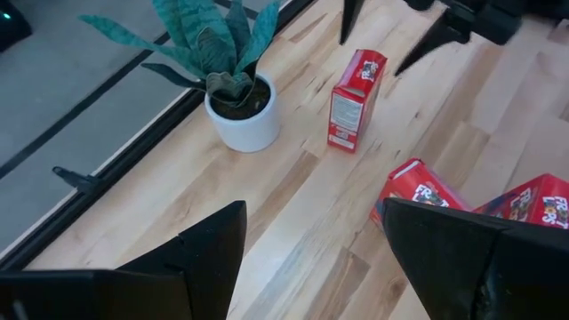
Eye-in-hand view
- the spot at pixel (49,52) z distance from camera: 194.8 cm
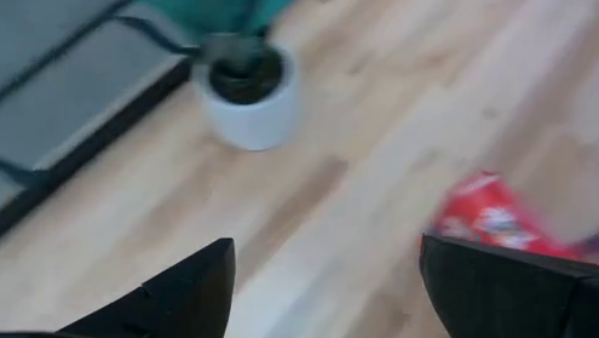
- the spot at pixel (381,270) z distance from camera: 36.3 cm
